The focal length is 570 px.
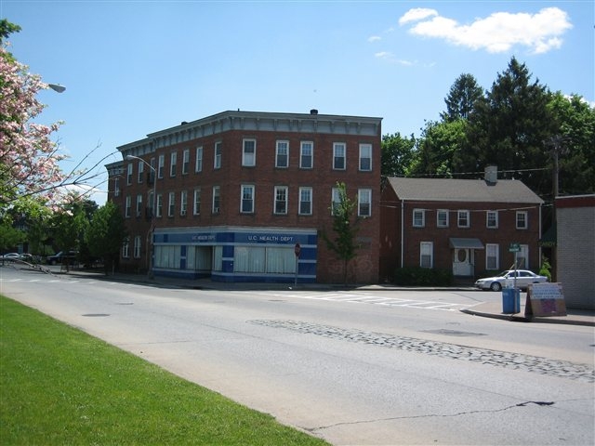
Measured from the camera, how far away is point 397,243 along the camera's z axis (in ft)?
153

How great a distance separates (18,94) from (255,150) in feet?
117

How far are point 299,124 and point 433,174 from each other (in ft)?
94.7

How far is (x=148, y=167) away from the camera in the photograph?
174 feet

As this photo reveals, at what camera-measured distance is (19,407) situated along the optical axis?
6.01m

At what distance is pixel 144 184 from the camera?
54.2 metres

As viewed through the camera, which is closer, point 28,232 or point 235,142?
point 28,232

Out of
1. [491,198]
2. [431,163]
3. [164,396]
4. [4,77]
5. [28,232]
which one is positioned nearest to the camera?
[4,77]

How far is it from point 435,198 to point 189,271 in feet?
68.0

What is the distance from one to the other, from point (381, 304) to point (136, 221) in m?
35.2

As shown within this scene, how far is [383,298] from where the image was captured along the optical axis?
30.3 m

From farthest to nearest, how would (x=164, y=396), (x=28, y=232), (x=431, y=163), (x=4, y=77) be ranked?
(x=431, y=163) → (x=28, y=232) → (x=164, y=396) → (x=4, y=77)

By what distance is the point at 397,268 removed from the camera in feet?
144

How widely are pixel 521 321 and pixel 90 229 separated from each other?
39066mm

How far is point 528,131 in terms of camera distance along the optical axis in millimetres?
62281

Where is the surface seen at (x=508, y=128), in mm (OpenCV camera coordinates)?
(23666, -10605, 63844)

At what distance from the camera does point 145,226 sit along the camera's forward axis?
53.3 meters

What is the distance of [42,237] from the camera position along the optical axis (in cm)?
802

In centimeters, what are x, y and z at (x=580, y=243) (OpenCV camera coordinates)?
(1222, 90, 2452)

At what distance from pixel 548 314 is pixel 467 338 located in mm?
7893

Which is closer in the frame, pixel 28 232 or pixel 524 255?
pixel 28 232

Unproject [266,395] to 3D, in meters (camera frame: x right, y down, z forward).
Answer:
(-0.44, 2.45, 8.05)

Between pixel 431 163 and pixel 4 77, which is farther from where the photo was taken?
pixel 431 163
